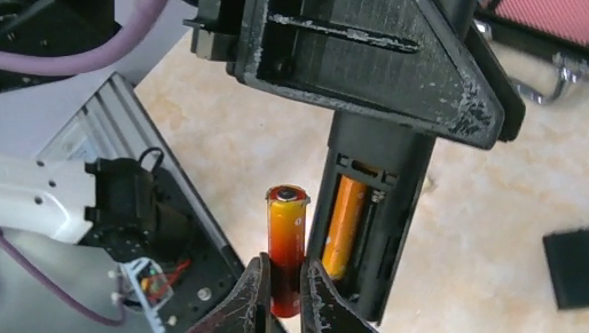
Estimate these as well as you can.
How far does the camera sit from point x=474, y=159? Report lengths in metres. Somewhere near 0.455 metres.
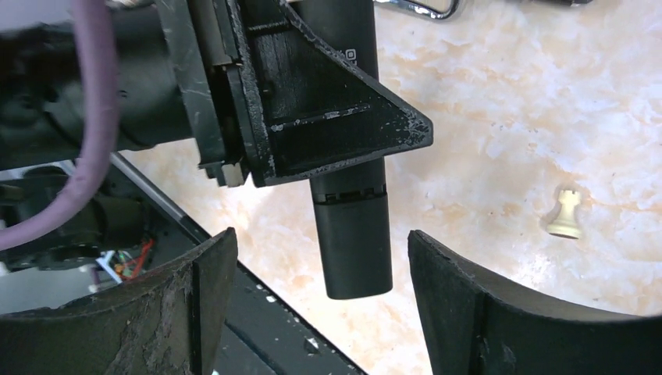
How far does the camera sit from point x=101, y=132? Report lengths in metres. Somewhere near 0.091 metres.
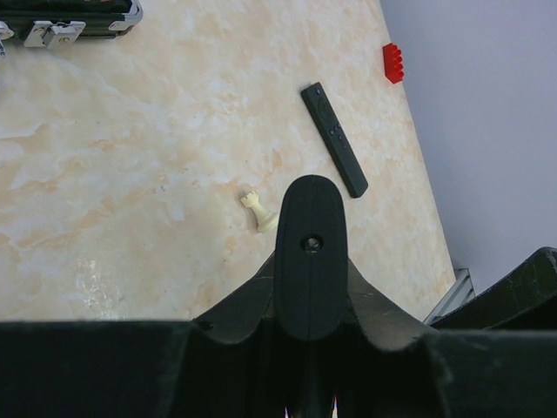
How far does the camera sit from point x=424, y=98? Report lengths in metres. Somewhere near 0.747 metres.
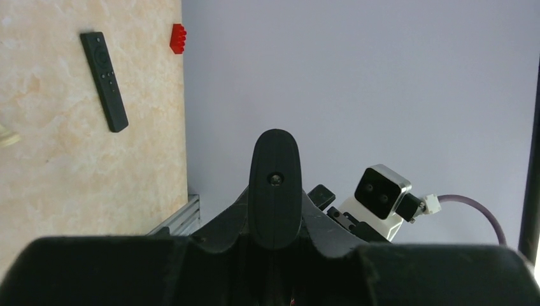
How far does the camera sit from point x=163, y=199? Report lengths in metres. Somewhere near 0.631 metres.
